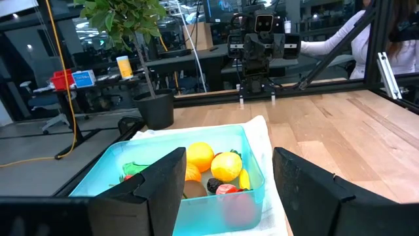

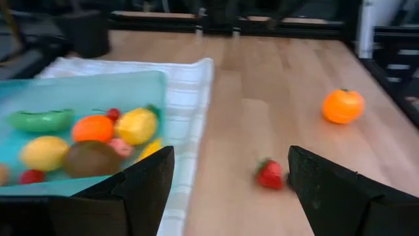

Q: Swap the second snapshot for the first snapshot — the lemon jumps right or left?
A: right
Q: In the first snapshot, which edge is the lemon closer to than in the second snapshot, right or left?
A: right
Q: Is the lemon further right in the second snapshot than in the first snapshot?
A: no
